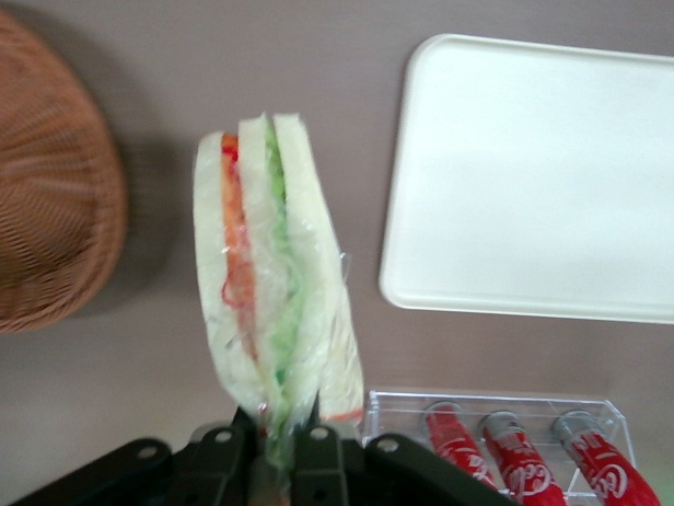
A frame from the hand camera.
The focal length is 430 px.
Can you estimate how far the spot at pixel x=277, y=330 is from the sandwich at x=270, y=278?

About 1.5 cm apart.

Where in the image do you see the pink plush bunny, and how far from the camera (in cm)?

I can't spot any pink plush bunny.

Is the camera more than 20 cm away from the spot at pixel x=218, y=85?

yes

